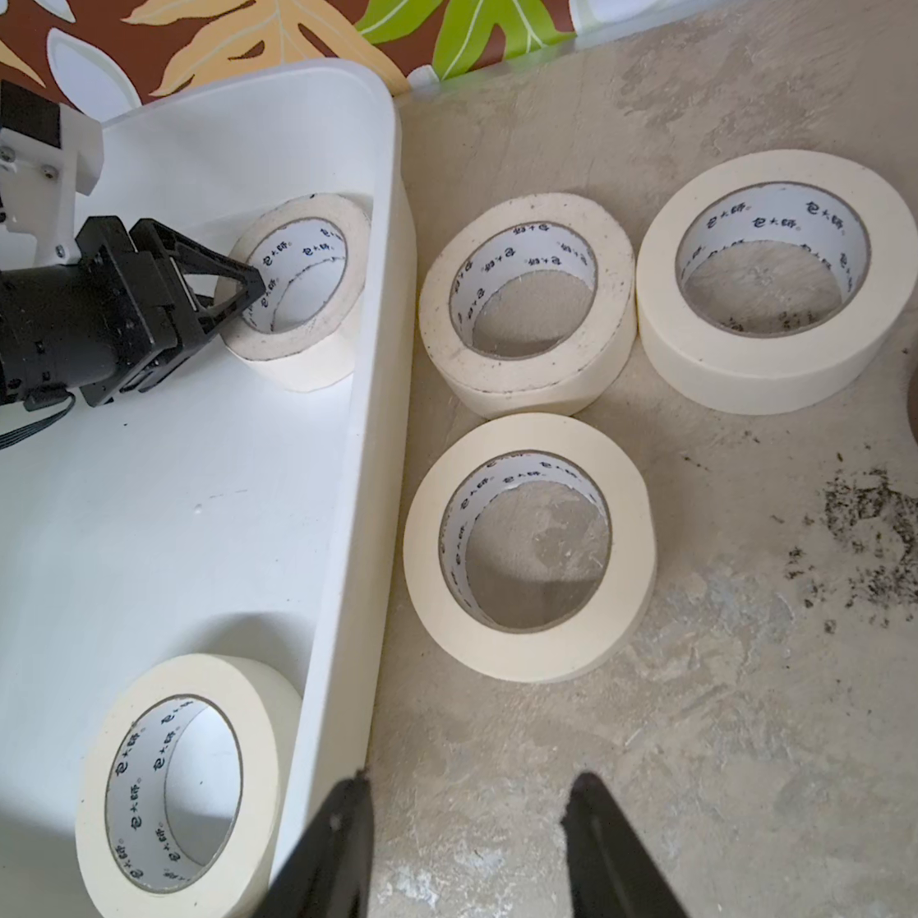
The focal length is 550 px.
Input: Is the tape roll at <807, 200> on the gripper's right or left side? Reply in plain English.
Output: With the gripper as reference, the tape roll at <807, 200> sits to the right.
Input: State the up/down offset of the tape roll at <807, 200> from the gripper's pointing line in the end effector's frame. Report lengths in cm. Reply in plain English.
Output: The up/down move of the end effector in its own frame that lines it up with the tape roll at <807, 200> is 8.6cm up.
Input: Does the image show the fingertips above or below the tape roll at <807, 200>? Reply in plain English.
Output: In the image, the fingertips are below the tape roll at <807, 200>.
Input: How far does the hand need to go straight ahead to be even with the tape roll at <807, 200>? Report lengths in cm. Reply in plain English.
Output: The approach-axis offset between the TCP and the tape roll at <807, 200> is 23.8cm.
